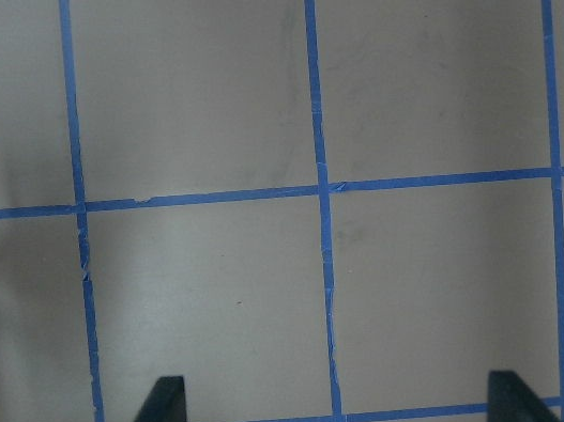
distance from camera to the spot at pixel [482, 18]? Roughly is fine.
=> The spot at pixel [482, 18] lies at roughly 0.48 meters from the camera.
How far back from the lens is the spot at pixel [47, 206]? Roughly is fine.
=> The spot at pixel [47, 206] sits 0.50 meters from the camera.
Find the depth of the spot at pixel [280, 283]. Roughly is fine.
=> From the lens, the spot at pixel [280, 283] is about 0.50 meters away.
Judge whether the spot at pixel [401, 130] lies more than 0.3 meters away from the camera. Yes or no?
=> yes
